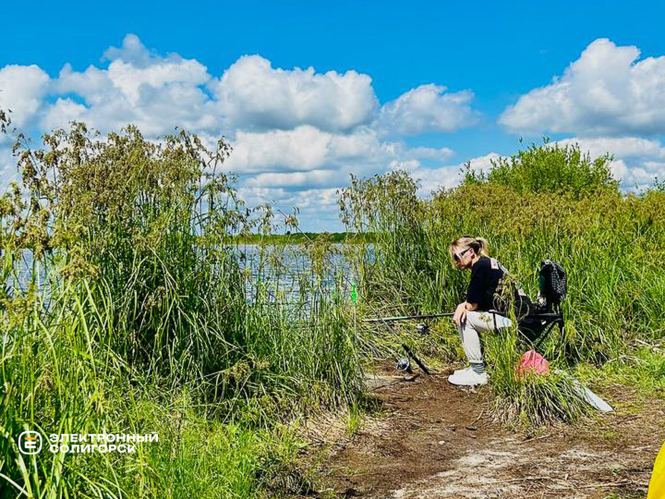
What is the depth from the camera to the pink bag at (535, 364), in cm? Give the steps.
Opposite edges: (517, 367), (549, 367)
Physical size across the line of sight: about 23.5 cm
Size in pixels = 549 - 517 = 32 px
Focal length: about 770 px
Depth = focal length * physical size / size in pixels = 770 * 23.5 / 32 = 565.5 cm
